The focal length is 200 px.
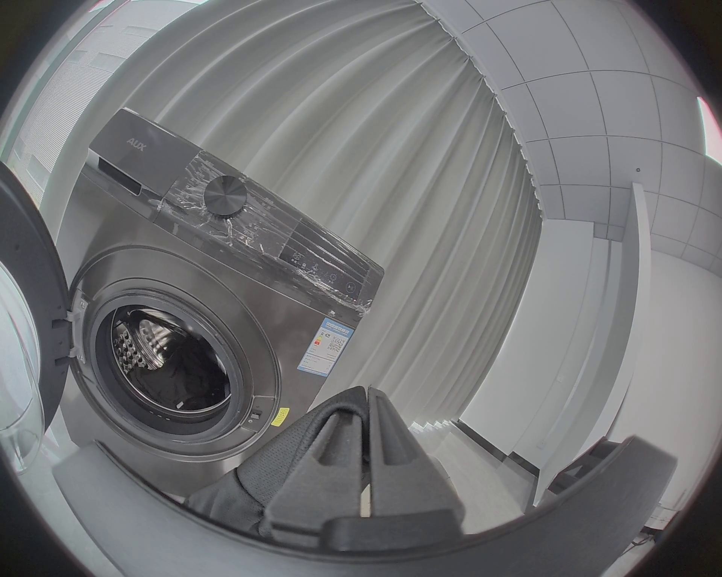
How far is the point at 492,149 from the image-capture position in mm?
1096

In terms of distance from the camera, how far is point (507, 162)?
4.028 ft

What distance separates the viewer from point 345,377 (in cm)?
94.6

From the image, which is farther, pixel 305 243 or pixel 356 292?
pixel 356 292

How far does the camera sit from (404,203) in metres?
0.858

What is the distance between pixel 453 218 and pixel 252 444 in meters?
1.275

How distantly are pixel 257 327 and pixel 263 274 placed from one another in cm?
8.8

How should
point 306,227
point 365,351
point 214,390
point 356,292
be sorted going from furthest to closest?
point 365,351 → point 214,390 → point 356,292 → point 306,227

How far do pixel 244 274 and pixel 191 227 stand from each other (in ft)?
0.334

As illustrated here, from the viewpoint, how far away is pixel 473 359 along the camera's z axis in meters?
1.580

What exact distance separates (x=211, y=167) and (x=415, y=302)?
0.996 m

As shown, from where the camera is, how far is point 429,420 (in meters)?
1.525

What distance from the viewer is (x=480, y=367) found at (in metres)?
1.739

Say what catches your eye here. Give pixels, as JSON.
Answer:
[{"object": "drum", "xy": [161, 358]}]

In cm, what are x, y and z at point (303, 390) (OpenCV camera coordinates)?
(-11.0, 19.8, 34.2)

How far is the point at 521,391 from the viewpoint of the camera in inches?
60.98

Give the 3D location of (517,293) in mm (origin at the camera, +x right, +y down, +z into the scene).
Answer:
(1738, 55, 1802)

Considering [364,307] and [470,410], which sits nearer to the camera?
[364,307]
